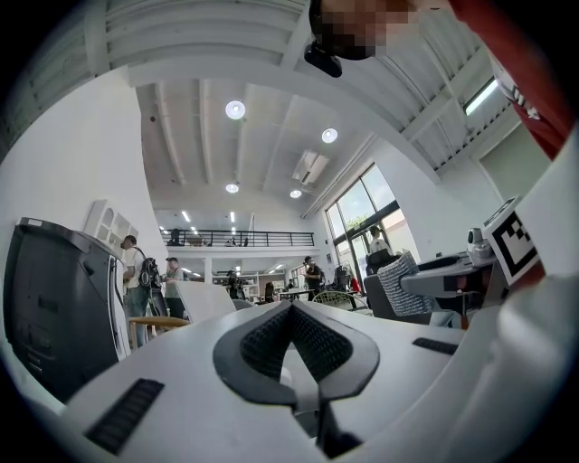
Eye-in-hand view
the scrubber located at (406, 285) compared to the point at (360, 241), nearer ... The scrubber located at (406, 285)
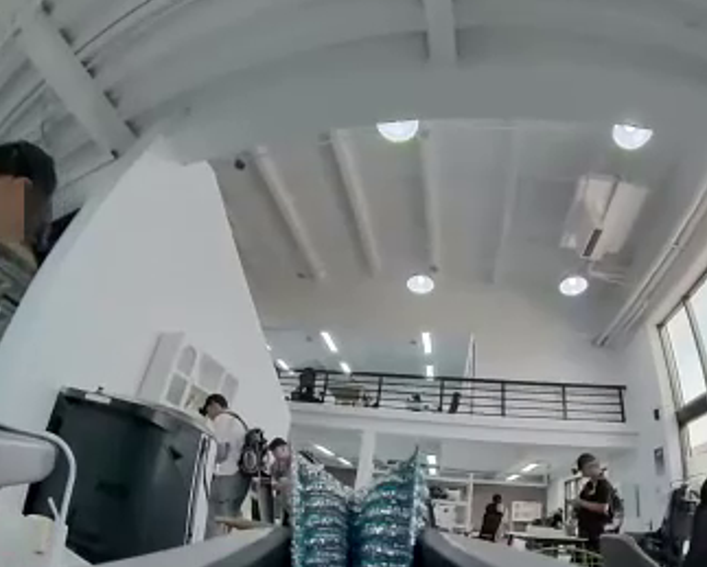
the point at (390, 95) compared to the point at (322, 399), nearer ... The point at (390, 95)
